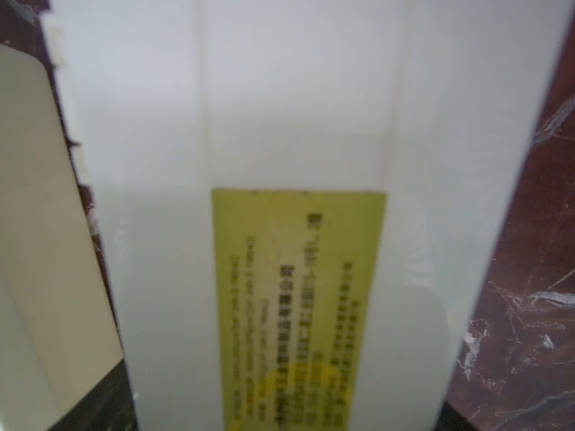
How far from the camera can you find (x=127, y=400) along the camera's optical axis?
2.22 inches

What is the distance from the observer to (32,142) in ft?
0.323

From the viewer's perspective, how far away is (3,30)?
0.103 metres

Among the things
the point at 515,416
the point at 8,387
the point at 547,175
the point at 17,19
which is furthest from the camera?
the point at 515,416

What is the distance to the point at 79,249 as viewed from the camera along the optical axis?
0.124 metres

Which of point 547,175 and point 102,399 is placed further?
point 547,175

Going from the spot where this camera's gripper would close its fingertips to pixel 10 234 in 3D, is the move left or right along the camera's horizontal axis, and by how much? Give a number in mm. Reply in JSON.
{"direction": "left", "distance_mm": 101}

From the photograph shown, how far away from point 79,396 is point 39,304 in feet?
0.184

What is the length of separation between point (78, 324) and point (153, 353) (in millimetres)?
110

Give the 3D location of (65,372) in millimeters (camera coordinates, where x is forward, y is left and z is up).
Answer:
(108, 109, -72)

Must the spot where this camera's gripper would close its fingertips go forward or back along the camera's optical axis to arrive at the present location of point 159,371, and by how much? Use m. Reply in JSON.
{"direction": "back", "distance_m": 0.042}

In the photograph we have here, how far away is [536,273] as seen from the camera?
0.181 meters

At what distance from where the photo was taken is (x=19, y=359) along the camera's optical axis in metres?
0.086

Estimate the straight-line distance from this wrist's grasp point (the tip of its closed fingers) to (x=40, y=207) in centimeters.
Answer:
11.7

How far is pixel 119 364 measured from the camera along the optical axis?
62 mm

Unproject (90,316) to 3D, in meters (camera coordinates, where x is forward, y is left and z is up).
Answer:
(0.129, 0.115, -0.055)

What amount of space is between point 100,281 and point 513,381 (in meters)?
0.311

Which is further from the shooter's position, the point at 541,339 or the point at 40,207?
the point at 541,339

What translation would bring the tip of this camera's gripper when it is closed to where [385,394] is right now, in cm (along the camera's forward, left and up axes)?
(-3.6, -3.3, 1.1)

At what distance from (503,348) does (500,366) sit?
0.054 ft

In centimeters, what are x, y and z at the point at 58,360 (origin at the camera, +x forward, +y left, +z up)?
(10.4, 11.0, -6.5)

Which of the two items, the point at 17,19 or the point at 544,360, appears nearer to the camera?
the point at 17,19

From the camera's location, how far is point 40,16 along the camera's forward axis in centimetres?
10.4

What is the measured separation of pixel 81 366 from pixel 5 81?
0.435 feet

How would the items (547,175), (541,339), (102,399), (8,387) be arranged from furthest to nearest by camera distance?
(541,339) > (547,175) > (8,387) > (102,399)

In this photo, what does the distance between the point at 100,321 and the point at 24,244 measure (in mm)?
69

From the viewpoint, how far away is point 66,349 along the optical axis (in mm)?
110
